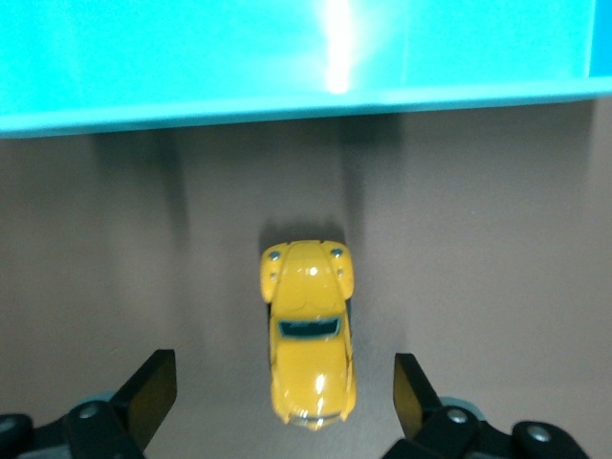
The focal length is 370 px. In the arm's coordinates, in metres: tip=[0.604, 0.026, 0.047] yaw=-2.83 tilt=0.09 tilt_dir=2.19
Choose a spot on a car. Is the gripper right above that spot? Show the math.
Car: pixel (308, 330)
Going straight down, the gripper lands at: (286, 367)
Offset right in the picture ≈ 0.011 m
Offset up in the picture ≈ 0.017 m
Picture right, in the arm's axes = (cos(yaw), sin(yaw)) = (cos(-2.83), sin(-2.83)) = (-0.952, -0.307)
Picture up, in the arm's axes = (-sin(yaw), cos(yaw)) = (0.307, -0.952)
Move = offset right × picture right + offset up × picture up = 0.011 × (-0.952, -0.307) + 0.017 × (0.307, -0.952) = (-0.005, -0.020) m
Target = tip + move = (0.604, 0.026) + (-0.005, -0.020) = (0.599, 0.006) m
Distance to move = √((-0.005)² + (-0.020)²) = 0.021 m
Lined up (within 0.02 m)? 0.021 ≥ 0.02, so no
